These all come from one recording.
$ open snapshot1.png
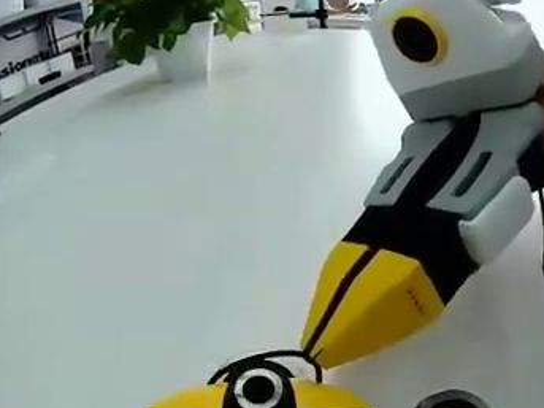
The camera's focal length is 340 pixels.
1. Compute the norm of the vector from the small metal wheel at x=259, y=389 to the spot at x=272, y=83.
21.7 in
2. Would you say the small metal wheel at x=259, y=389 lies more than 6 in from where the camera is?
No
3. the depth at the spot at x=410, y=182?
5.5 in
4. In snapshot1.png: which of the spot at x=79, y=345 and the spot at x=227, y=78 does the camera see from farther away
The spot at x=227, y=78
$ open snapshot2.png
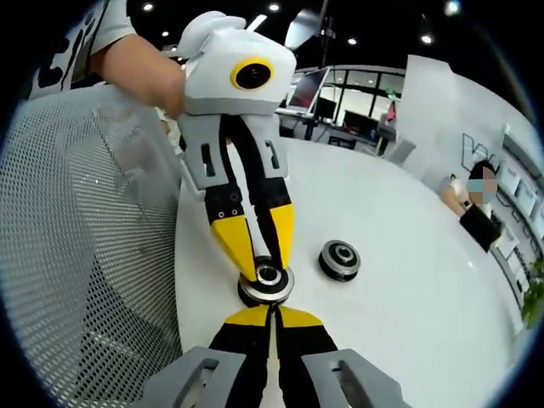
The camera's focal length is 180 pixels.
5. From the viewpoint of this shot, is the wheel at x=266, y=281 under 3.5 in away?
No
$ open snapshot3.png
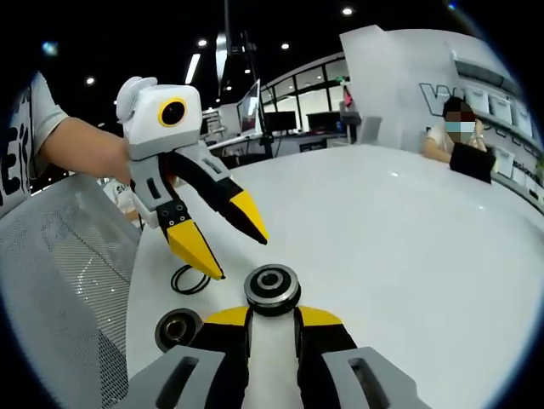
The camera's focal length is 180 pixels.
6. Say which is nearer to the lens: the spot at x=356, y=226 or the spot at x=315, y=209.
The spot at x=356, y=226
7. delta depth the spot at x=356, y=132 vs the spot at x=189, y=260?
77.9 in
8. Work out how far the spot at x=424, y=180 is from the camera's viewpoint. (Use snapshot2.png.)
67.0 in
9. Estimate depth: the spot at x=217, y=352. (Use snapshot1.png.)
6.1 in
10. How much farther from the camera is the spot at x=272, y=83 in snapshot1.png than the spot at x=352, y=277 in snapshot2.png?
17.0 in
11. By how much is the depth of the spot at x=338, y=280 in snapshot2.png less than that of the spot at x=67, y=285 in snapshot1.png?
1.9 in
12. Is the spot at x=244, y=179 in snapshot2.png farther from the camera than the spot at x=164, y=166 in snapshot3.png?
Yes
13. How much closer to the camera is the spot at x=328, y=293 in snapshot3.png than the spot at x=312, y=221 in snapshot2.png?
3.8 in
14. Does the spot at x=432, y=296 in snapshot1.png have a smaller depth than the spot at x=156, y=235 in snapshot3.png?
Yes
